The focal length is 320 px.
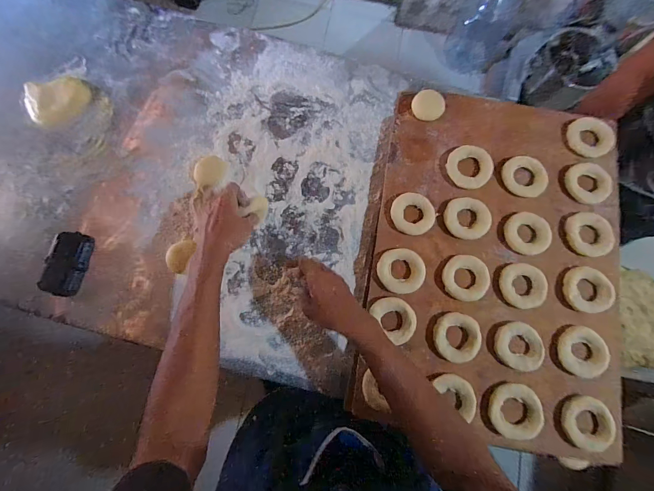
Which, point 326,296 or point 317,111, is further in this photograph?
point 317,111

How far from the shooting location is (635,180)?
0.731 metres

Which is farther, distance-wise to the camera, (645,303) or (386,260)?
(645,303)

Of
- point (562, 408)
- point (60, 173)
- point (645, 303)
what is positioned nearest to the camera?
point (562, 408)

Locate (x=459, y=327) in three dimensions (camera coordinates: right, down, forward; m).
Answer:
(0.215, 0.133, 0.518)

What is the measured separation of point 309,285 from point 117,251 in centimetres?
36.4

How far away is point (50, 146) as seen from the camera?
585 millimetres

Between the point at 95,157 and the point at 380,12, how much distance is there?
5.882 ft

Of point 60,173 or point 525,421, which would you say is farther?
point 60,173

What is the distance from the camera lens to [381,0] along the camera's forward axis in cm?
177.2

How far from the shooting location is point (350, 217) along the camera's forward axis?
0.587 m

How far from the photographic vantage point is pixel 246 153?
605 millimetres

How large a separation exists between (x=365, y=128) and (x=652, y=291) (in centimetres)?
158.9

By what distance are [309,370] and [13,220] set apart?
0.576 m

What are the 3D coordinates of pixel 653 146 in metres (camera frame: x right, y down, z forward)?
(0.690, -0.209, 0.676)

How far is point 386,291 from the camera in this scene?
53.5 centimetres

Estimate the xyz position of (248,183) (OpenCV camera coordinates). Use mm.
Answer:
(-145, -114, 591)

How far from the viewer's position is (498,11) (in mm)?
1484

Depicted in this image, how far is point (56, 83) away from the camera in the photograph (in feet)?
1.960

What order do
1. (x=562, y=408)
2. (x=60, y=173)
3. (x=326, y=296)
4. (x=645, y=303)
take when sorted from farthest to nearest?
(x=645, y=303), (x=60, y=173), (x=562, y=408), (x=326, y=296)

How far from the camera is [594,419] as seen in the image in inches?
19.59

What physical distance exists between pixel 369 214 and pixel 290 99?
10.86 inches

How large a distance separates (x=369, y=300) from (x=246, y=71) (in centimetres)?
50.4
